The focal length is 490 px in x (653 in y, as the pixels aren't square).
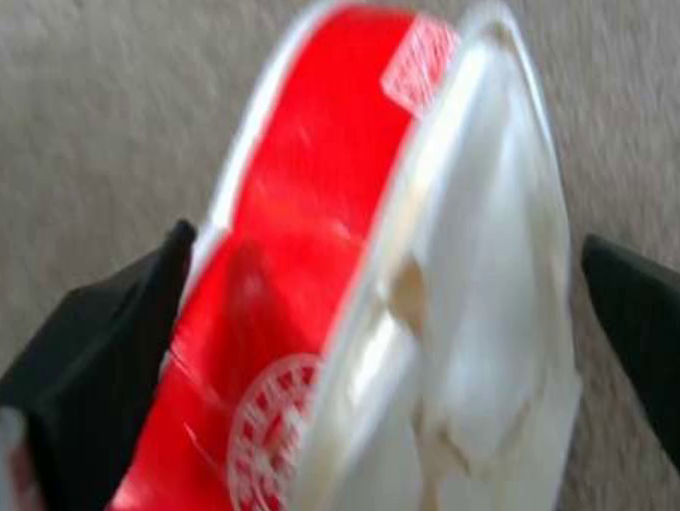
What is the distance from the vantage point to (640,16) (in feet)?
0.52

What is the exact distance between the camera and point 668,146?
14.4 cm

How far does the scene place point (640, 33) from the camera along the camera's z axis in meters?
0.16

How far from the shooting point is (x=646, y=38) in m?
0.15

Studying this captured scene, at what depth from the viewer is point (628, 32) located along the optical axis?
15.6cm

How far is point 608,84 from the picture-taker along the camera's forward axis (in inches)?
6.00
